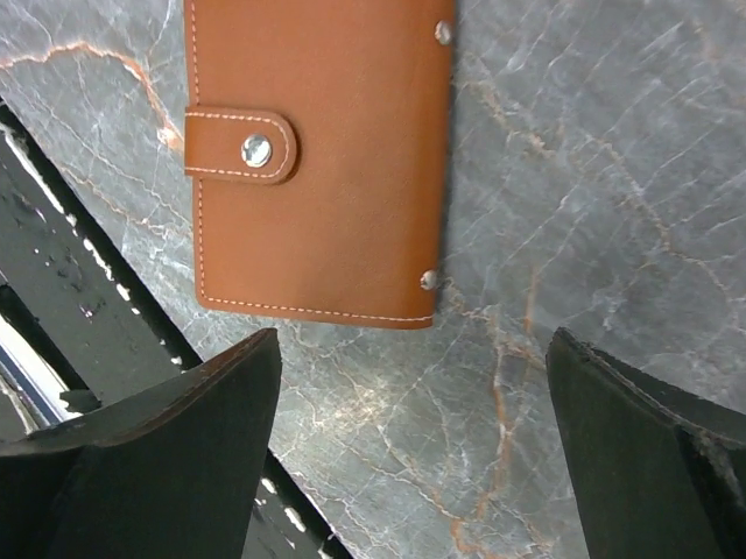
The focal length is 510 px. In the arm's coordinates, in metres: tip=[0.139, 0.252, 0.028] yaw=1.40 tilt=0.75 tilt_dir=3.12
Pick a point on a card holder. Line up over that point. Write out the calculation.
Card holder: at (316, 115)
Going straight down, the gripper lands at: (418, 328)
Gap right in the picture ≈ -0.031 m
Gap up in the picture ≈ 0.066 m
Picture right, in the arm's axes = (cos(yaw), sin(yaw)) = (cos(1.40), sin(1.40)) = (0.170, 0.985)
Picture up, in the arm's axes = (-sin(yaw), cos(yaw)) = (-0.985, 0.170)
Move = gap right × picture right + gap up × picture up = -0.031 × (0.170, 0.985) + 0.066 × (-0.985, 0.170) = (-0.070, -0.019) m
Target = tip + move = (0.139, 0.252) + (-0.070, -0.019) = (0.069, 0.233) m
Distance to move = √((-0.070)² + (-0.019)²) = 0.073 m
Lined up before moving (within 0.02 m)? 0.073 ≥ 0.02, so no
